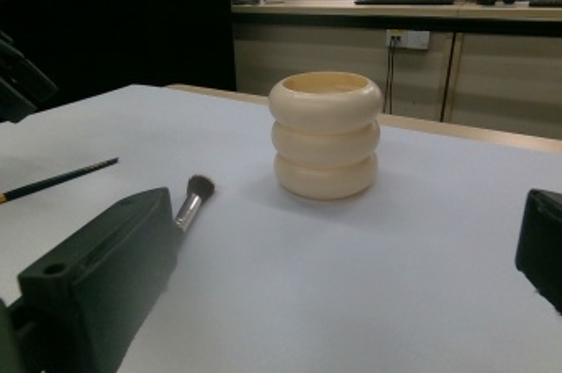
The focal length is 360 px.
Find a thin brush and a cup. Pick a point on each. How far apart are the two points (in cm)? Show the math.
Thin brush: at (40, 184), depth ≈ 36.8 cm
Cup: at (326, 134), depth ≈ 29.7 cm
Offset in the image plane ≈ 29.9 cm
Depth offset = 36.8 − 29.7 = 7.1 cm
Total distance = √(offset in the image plane² + depth offset²) = √(29.9² + 7.1²) = 30.7 cm
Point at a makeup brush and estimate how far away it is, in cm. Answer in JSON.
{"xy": [194, 195], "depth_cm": 32.2}
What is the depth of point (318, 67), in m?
1.681
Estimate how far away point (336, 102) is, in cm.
28.4
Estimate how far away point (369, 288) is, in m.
0.235
